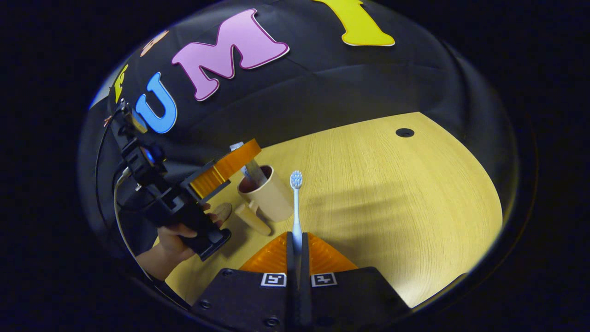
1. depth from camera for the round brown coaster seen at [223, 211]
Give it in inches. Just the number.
14.3
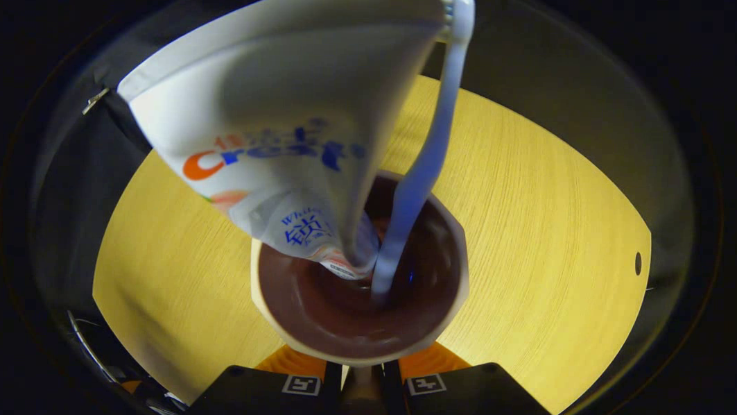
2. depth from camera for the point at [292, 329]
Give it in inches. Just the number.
2.6
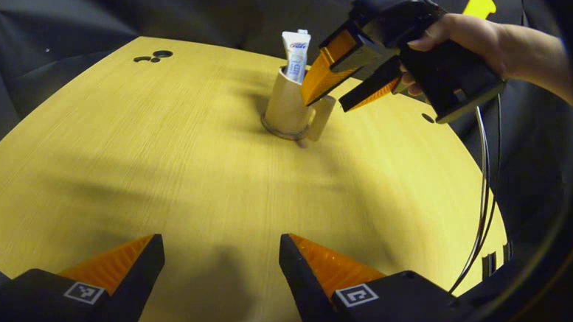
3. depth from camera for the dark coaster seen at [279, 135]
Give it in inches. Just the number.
15.1
